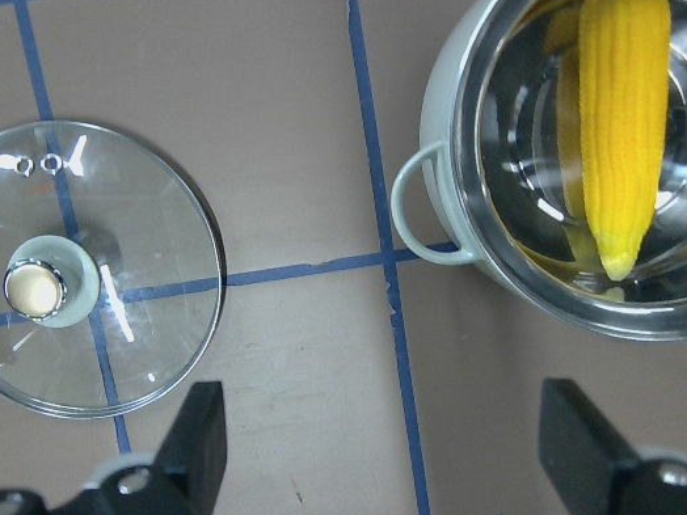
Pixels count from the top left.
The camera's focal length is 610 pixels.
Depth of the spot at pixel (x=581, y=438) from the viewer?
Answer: 12.0 cm
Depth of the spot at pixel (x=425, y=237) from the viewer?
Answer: 47.5 cm
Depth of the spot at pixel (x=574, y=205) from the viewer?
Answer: 42.8 cm
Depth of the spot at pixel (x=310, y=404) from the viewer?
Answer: 50.3 cm
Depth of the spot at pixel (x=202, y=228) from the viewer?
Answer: 47.8 cm
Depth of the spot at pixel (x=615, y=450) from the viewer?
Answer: 11.1 cm
